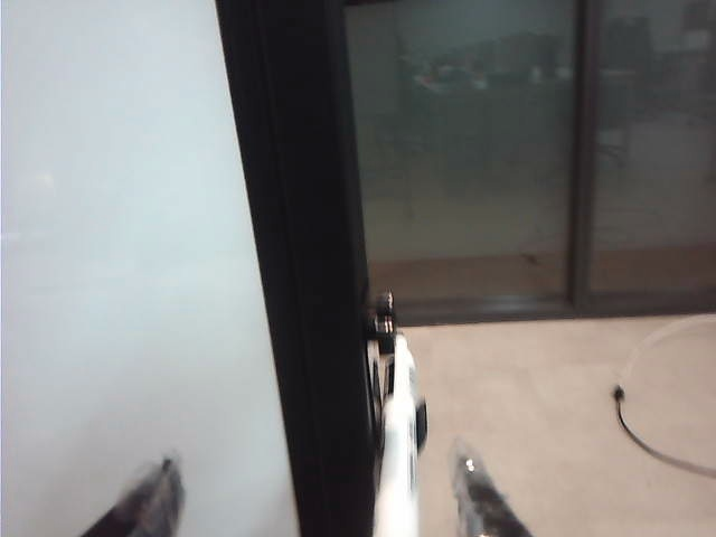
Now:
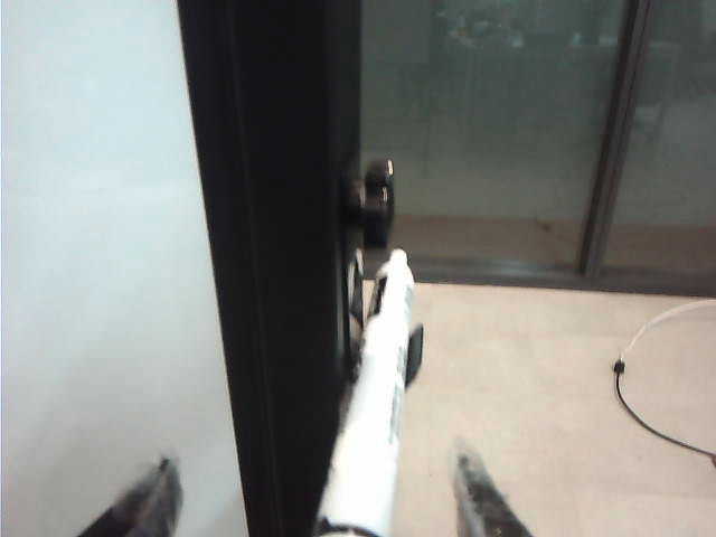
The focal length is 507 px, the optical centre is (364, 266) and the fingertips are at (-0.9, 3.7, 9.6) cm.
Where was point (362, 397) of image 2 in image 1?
[388, 466]
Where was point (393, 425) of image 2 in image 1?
[412, 485]
